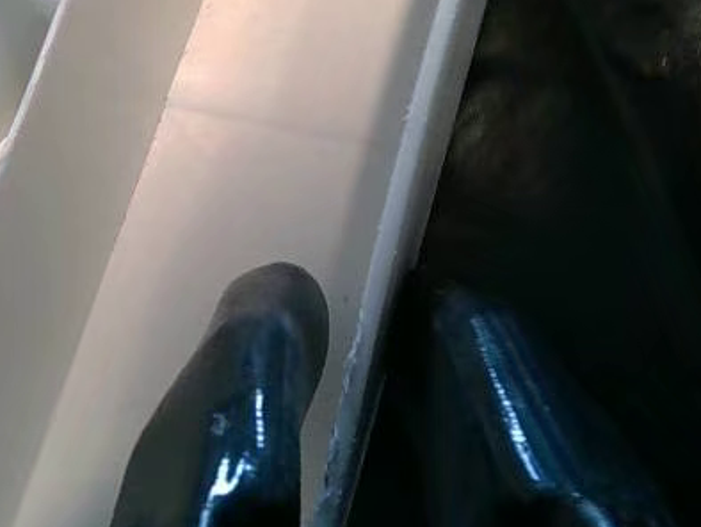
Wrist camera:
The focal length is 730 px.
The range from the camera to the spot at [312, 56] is 14.0 centimetres.
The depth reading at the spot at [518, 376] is 7.0 centimetres.
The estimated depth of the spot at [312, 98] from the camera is 13.7 centimetres.
